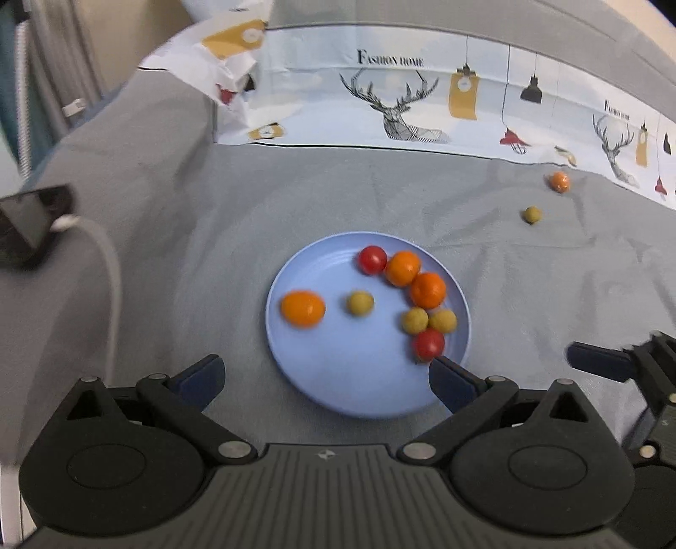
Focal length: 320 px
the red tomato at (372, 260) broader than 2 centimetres yep
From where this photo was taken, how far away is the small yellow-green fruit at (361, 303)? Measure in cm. 29.8 centimetres
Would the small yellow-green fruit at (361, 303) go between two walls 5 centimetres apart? yep
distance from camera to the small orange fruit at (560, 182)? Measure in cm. 42.5 centimetres
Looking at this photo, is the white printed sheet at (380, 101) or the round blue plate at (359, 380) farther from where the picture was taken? the white printed sheet
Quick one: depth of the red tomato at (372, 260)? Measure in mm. 326 millimetres
